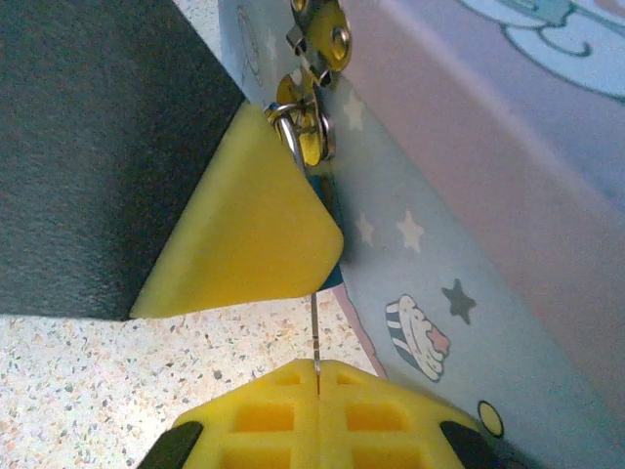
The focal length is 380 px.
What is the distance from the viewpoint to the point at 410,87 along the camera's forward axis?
5.2 cm

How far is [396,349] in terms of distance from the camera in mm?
88

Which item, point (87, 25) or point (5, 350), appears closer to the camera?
point (87, 25)

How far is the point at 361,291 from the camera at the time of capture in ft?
0.307

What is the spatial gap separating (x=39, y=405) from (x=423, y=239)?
188mm

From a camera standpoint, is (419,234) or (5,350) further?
(5,350)

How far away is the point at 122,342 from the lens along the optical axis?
17.1 cm

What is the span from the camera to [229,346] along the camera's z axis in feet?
0.521

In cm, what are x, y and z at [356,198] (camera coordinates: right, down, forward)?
(0.9, -0.8, 7.8)

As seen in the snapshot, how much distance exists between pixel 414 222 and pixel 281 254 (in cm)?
2.4

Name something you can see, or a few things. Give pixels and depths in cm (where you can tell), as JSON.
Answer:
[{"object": "key", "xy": [315, 327]}, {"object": "padlock", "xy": [335, 281], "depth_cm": 8.4}]

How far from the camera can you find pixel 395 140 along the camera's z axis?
6.0cm

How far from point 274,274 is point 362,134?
0.096ft

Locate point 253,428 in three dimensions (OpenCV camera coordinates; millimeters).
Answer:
(-12, 37, 74)

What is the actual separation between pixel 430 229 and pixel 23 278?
0.192 ft

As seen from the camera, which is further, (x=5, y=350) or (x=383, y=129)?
(x=5, y=350)

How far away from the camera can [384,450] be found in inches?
2.33

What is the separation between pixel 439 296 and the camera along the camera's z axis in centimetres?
6.6
